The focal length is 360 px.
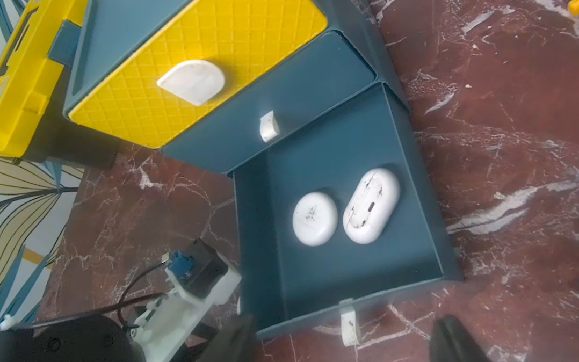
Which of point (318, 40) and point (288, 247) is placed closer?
point (318, 40)

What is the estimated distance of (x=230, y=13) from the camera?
0.716ft

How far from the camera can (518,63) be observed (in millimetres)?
292

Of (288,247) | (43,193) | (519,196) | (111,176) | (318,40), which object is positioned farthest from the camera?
(43,193)

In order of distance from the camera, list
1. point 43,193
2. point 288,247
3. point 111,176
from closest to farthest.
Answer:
1. point 288,247
2. point 111,176
3. point 43,193

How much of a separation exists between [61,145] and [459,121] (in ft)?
2.008

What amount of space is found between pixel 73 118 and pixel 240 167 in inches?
6.48

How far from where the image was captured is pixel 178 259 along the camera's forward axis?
329 mm

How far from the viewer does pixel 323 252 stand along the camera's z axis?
0.376 meters

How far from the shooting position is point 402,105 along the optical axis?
1.086ft

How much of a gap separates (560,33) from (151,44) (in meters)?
0.326

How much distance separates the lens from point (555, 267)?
0.249 meters

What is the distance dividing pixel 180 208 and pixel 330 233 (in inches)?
10.60

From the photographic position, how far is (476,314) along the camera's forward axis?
27.7 centimetres

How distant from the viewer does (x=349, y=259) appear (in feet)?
1.164

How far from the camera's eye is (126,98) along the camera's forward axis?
270mm

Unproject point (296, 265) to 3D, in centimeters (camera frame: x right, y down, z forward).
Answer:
(1.0, 7.9, 39.3)

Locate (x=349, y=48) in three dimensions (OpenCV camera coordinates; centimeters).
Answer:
(4.4, -9.1, 25.3)

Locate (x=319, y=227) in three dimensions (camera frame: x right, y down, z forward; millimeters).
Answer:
(31, 41, 364)

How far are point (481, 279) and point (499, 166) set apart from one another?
8.7 centimetres

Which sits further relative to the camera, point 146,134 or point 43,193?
point 43,193

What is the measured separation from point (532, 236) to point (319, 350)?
210 millimetres

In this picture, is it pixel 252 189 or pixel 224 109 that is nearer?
pixel 224 109
